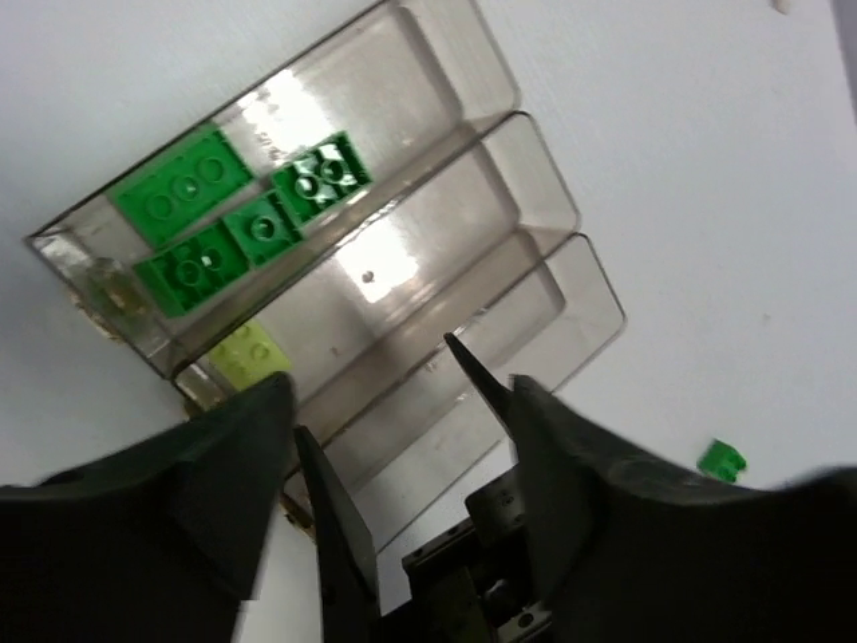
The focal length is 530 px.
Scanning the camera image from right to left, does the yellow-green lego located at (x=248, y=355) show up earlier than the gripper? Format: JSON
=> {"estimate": "no"}
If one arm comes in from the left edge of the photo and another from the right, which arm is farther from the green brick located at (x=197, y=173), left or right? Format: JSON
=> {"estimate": "right"}
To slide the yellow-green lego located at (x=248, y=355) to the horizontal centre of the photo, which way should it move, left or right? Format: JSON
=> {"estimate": "right"}
